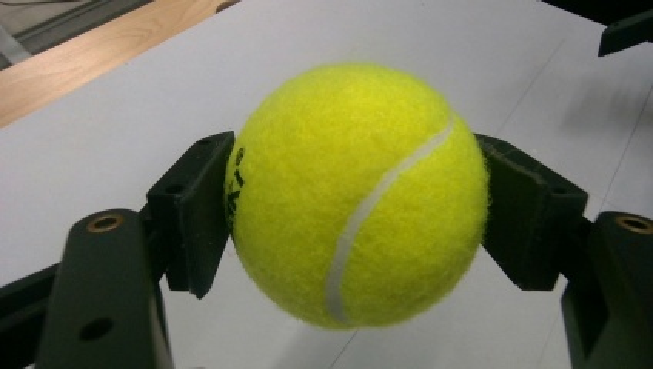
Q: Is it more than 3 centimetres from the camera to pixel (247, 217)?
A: Yes
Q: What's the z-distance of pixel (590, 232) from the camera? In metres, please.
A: Approx. 0.072 metres
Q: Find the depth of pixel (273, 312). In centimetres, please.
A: Approx. 19.6 centimetres
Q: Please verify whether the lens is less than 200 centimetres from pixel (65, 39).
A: Yes
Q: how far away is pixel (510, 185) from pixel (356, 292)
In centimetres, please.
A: Approx. 5.2 centimetres
